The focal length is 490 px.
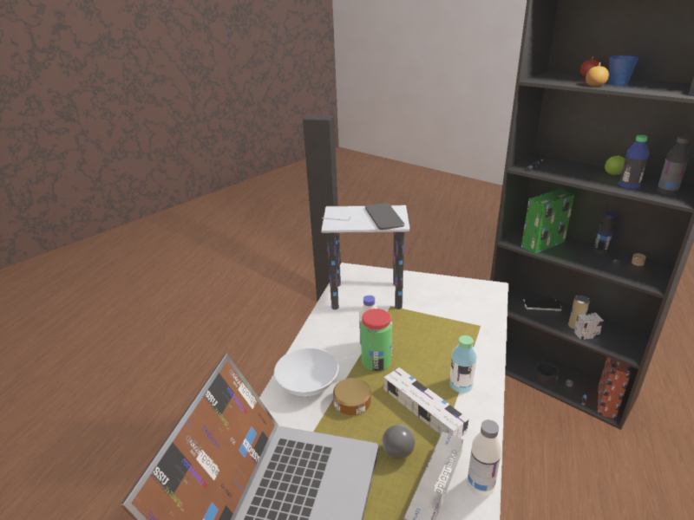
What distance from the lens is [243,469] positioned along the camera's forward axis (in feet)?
2.993

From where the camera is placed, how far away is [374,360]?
116.4cm

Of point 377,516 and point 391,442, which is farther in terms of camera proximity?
point 391,442

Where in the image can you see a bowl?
(306, 371)

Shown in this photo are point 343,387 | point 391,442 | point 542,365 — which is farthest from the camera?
point 542,365

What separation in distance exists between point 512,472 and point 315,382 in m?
1.007

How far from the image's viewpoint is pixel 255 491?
2.969ft

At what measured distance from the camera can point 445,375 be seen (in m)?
1.167

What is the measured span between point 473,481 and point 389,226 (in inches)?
24.85

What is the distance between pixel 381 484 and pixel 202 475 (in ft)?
1.074

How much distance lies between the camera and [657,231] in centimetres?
174.2

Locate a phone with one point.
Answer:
[384, 216]

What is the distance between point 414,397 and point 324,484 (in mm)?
267

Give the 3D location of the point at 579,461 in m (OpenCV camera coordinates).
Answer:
(0.843, 0.732, 1.782)

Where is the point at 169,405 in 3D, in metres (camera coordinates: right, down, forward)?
(-0.755, 0.619, 2.089)

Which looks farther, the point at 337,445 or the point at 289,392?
the point at 289,392

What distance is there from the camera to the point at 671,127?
159.0 centimetres

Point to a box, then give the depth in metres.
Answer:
[425, 404], 1.039 metres

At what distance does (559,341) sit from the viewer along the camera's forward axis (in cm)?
219.0

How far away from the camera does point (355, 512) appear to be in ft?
2.831

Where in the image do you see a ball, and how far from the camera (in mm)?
(398,441), 936 mm
